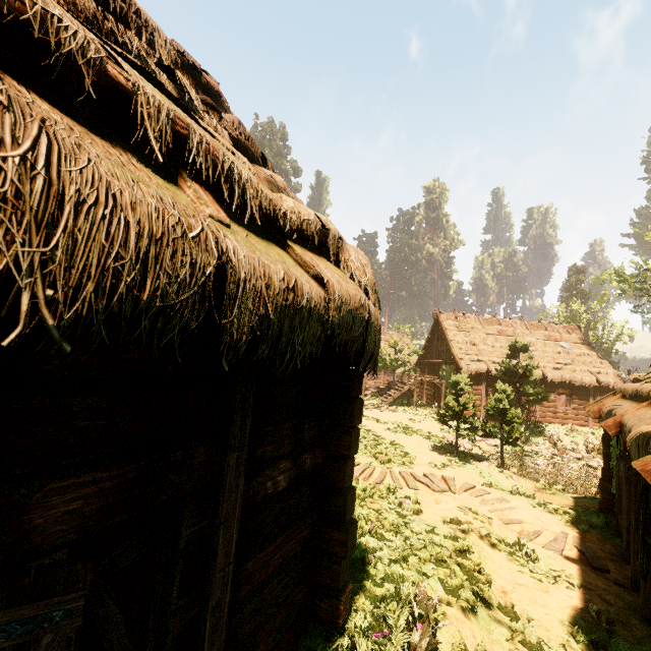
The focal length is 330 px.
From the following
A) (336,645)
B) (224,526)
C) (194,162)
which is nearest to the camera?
(194,162)

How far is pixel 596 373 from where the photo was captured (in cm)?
2380

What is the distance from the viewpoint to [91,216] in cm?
89

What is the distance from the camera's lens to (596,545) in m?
8.34

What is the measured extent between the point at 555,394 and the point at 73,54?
2895 cm

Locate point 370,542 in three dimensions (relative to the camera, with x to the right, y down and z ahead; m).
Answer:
(0.88, 4.20, 6.29)

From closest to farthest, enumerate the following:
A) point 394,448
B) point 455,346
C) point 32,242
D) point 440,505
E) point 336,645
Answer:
point 32,242, point 336,645, point 440,505, point 394,448, point 455,346

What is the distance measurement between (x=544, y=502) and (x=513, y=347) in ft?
42.4

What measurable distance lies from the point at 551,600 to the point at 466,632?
2.70 m

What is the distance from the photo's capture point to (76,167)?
2.90 ft

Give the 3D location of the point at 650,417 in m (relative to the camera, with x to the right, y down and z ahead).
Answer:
(5.26, 1.49, 5.27)

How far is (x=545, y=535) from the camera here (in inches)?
334

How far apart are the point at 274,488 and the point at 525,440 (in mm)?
22455

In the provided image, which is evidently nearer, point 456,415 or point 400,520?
point 400,520

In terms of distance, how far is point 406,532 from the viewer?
695cm

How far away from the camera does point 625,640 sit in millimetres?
5312

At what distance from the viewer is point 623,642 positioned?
5254mm

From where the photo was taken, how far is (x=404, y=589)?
487 cm

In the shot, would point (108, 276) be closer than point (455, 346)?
Yes

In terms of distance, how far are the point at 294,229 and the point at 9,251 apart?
2203mm

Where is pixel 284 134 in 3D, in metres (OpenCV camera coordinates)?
(-9.55, -44.20, 75.44)

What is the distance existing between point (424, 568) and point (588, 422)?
81.3 feet

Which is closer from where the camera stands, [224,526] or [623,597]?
[224,526]
